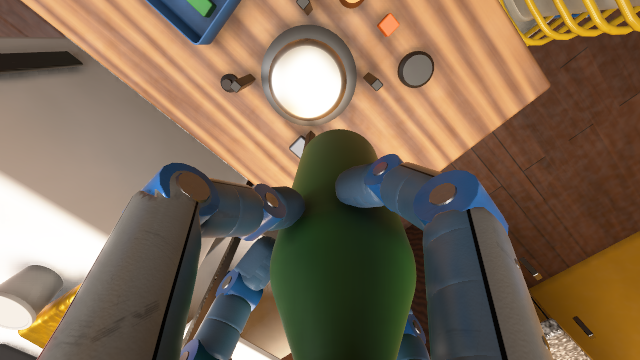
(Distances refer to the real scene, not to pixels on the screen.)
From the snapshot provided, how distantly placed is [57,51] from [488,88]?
3.504ft

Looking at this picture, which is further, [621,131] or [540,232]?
[540,232]

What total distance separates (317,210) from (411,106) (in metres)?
0.531

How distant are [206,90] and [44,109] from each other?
0.375 metres

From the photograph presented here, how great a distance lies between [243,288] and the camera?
12.8 centimetres

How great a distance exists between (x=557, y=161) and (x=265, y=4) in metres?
1.785

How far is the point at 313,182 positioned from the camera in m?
0.146

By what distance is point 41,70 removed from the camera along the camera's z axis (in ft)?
2.196

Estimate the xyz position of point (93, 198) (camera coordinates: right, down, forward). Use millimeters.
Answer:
(-460, 38, 555)

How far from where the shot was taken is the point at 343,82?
49.2cm

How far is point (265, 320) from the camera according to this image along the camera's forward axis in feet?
3.628

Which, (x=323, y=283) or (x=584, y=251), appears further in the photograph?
(x=584, y=251)

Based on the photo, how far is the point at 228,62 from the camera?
1.802ft

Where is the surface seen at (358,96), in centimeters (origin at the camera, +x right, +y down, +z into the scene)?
(8.1, -17.6, 57.5)

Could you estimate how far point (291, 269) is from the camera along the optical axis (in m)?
0.105

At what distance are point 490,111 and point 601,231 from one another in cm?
191.1

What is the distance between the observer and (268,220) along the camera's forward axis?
0.319 feet

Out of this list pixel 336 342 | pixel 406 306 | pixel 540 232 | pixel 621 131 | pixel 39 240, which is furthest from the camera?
pixel 540 232

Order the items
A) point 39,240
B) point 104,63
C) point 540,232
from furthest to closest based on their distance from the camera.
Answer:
point 540,232 → point 104,63 → point 39,240

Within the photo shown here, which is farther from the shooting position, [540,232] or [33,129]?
[540,232]

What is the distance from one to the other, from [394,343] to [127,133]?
86.5 cm

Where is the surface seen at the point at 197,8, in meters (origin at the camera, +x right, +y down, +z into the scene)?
(-0.216, -0.303, 0.482)

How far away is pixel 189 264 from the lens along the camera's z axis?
5.8 cm
